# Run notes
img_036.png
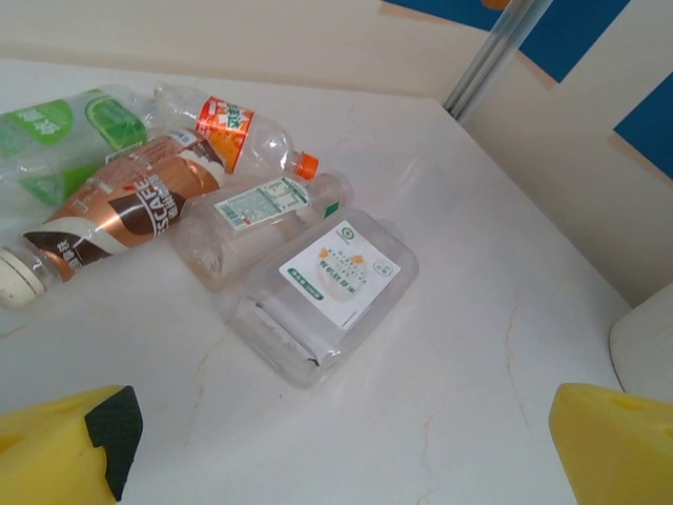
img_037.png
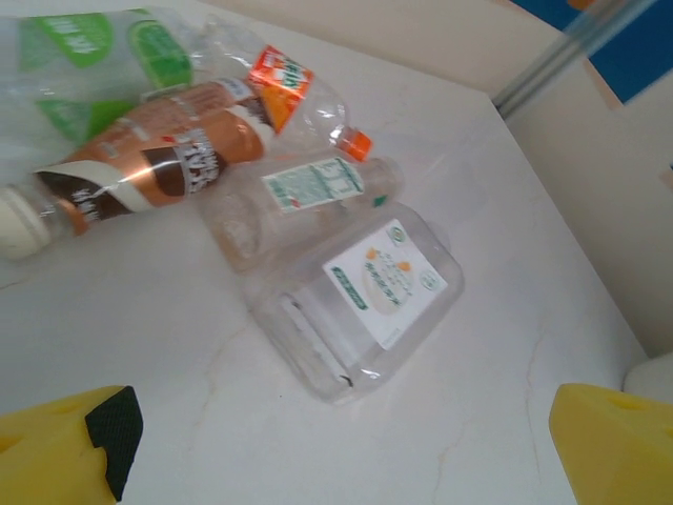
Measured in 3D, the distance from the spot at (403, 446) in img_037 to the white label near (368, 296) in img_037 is 106 mm.
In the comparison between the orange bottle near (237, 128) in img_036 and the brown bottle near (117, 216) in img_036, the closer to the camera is the brown bottle.
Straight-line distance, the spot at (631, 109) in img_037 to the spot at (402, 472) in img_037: 612 mm.
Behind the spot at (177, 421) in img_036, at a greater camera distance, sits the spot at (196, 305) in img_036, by 52 mm.
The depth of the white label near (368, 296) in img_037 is 246 mm.
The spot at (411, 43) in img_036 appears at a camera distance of 609 mm.
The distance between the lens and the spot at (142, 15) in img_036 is 403 mm.
